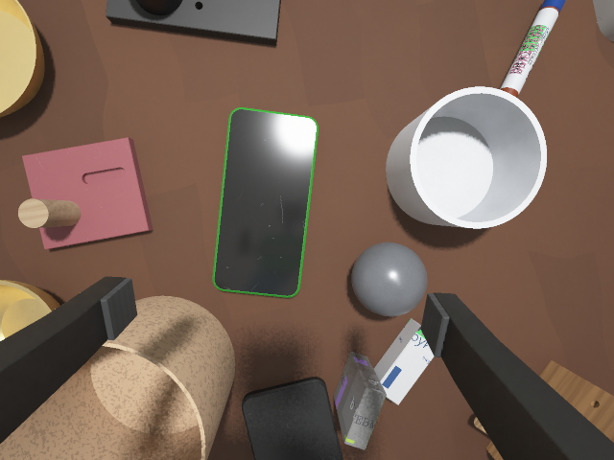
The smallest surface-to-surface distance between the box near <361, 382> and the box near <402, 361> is 0.007 m.
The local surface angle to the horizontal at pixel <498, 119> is 90 degrees.
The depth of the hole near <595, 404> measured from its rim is 0.004 m.
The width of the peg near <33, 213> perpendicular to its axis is 0.020 m.
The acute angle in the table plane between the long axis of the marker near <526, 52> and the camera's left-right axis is 64 degrees.
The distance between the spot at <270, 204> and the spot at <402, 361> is 0.167 m.
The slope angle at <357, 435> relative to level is 0 degrees.
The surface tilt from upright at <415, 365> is 90 degrees.
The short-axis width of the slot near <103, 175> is 0.009 m.
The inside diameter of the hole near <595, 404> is 0.006 m.
